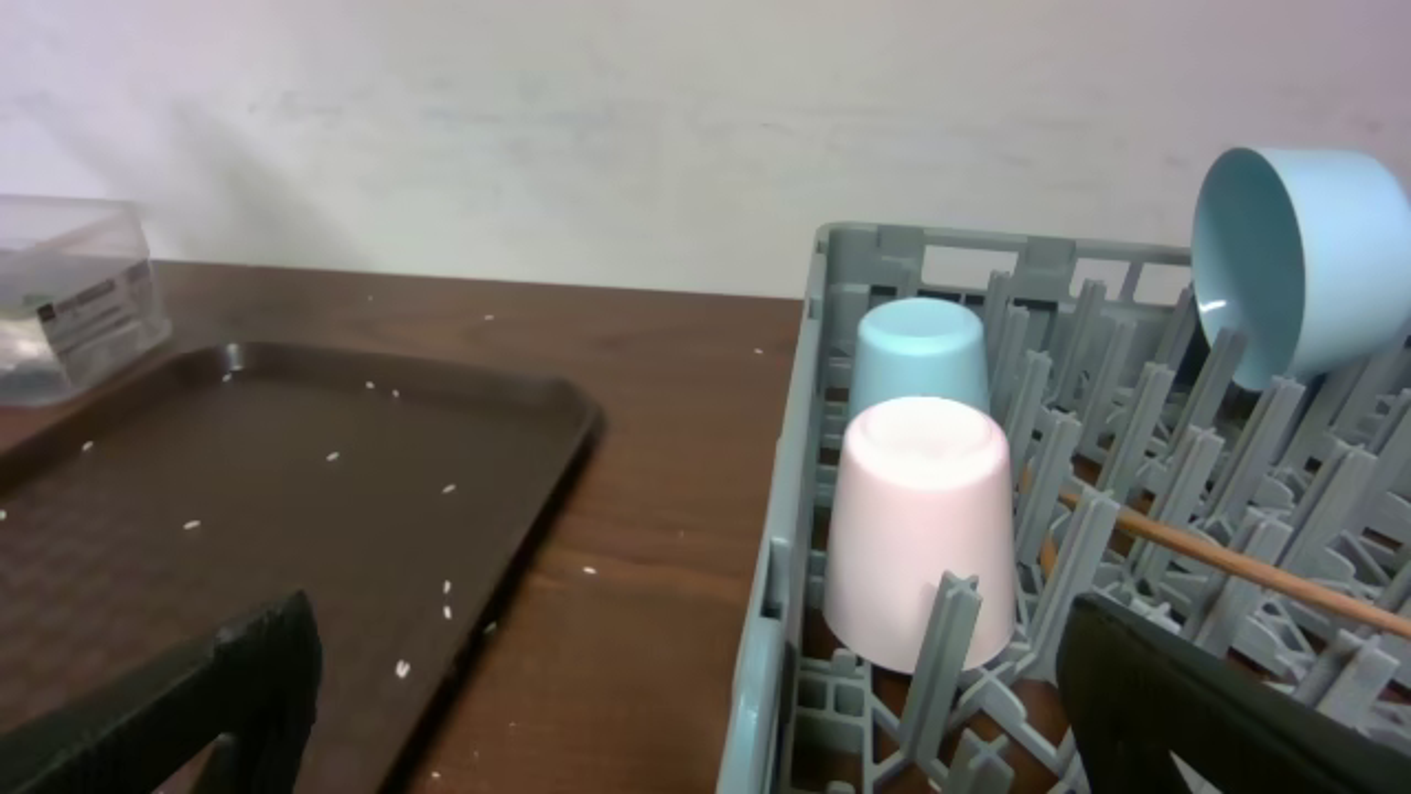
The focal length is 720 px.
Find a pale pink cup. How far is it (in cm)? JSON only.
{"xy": [922, 514], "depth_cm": 23.5}
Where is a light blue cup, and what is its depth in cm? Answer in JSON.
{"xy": [918, 360], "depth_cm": 30.6}
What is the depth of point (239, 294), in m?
0.60
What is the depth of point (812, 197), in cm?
57.5
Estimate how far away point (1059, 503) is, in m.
0.33
